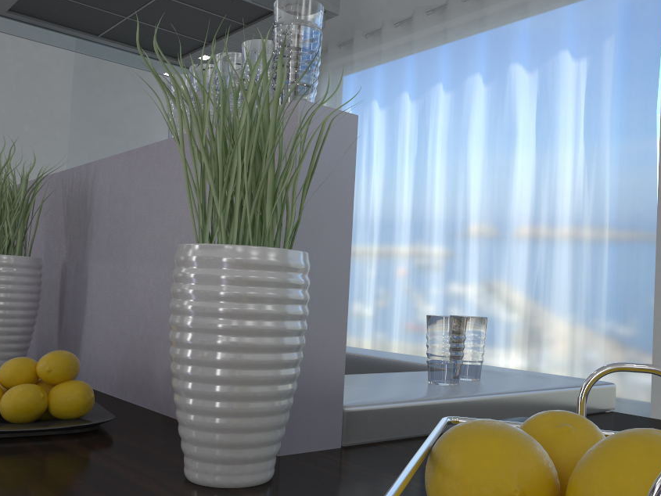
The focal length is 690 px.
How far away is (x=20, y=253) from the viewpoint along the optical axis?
1.43m

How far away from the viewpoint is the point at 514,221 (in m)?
4.19

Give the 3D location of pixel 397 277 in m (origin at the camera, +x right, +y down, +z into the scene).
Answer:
(0.48, 0.21, 4.93)

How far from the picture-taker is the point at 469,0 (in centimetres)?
462

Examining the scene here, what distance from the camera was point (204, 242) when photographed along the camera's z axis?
73 cm

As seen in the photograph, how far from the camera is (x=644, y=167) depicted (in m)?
3.55

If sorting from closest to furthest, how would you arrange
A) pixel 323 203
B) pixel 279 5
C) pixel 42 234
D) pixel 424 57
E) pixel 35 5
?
pixel 323 203
pixel 279 5
pixel 42 234
pixel 35 5
pixel 424 57

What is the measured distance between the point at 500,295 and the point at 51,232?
3.13 metres

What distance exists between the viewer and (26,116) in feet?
12.9

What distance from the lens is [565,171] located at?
394 cm

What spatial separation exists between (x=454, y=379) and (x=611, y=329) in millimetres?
2774

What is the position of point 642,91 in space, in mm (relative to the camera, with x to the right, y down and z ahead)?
(1627, -818, 3584)

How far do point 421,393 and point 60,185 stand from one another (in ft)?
3.16

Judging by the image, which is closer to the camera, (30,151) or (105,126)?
(30,151)

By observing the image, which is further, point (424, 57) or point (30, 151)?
point (424, 57)

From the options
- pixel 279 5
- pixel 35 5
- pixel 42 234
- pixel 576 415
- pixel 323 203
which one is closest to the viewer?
pixel 576 415

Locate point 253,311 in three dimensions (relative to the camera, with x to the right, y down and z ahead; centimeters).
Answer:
(-8, 6, 69)

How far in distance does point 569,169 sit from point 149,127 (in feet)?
10.2

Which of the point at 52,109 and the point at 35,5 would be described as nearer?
the point at 35,5

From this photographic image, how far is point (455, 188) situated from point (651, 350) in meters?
1.63

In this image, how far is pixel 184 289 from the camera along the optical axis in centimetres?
70

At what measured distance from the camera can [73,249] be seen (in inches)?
58.1

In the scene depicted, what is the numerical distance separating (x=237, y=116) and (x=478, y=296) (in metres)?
3.71
